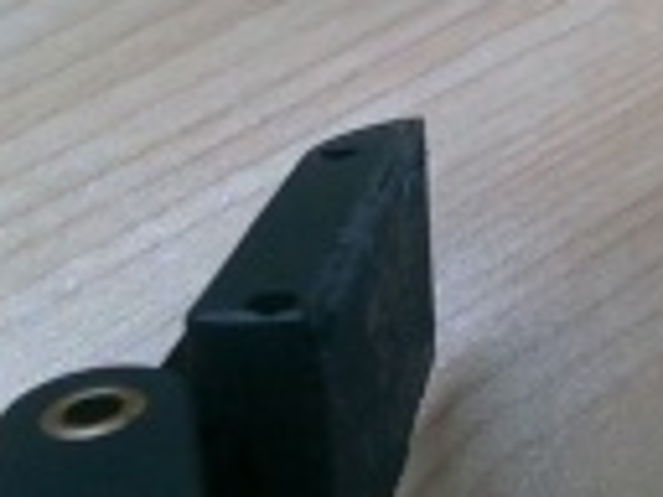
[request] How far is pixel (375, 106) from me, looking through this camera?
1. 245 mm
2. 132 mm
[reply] 2.
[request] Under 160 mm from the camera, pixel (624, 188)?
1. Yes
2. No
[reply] 1.
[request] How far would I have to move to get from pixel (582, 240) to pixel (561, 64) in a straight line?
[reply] 24 mm
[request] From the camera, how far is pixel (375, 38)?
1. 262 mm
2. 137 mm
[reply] 2.
